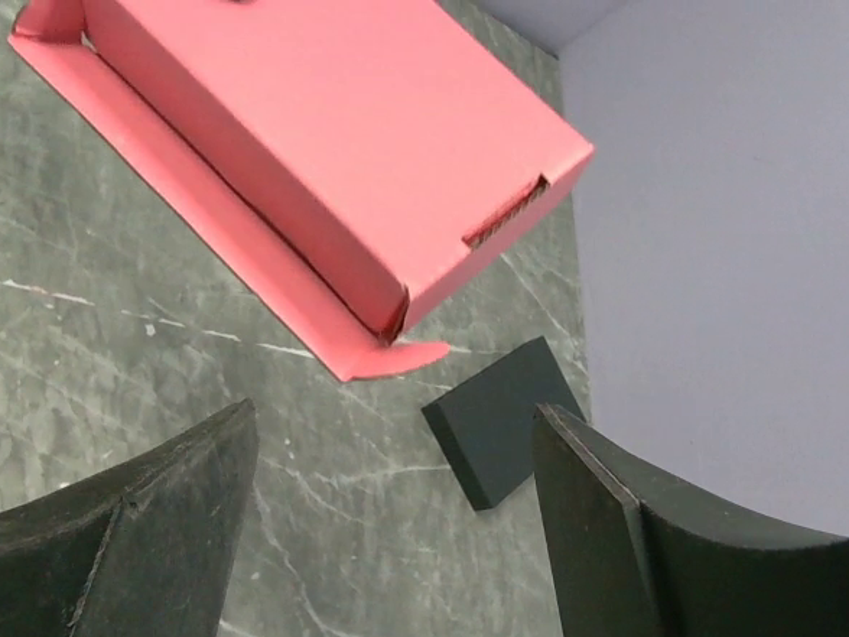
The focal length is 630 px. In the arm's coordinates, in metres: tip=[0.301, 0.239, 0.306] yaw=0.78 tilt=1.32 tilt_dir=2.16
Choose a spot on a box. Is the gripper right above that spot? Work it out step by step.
Box: pixel (392, 158)
Going straight down, the gripper lands at: (116, 525)
Offset right in the picture ≈ -0.011 m (measured in the arm's xy plane; from this camera angle, the point appears right of the landing spot)
Offset up in the picture ≈ 0.064 m
Picture right, in the arm's axes = (cos(yaw), sin(yaw)) = (cos(0.78), sin(0.78)) = (0.711, 0.703)
Picture up, in the arm's axes = (-sin(yaw), cos(yaw)) = (-0.703, 0.711)
Move = offset right * picture right + offset up * picture up = -0.011 * (0.711, 0.703) + 0.064 * (-0.703, 0.711) = (-0.053, 0.038) m
Target = tip + move = (0.301, 0.239) + (-0.053, 0.038) = (0.248, 0.277) m
Length of the move = sqrt((-0.053)^2 + 0.038^2) = 0.065 m
Lined up (within 0.02 m)? 0.065 >= 0.02, so no
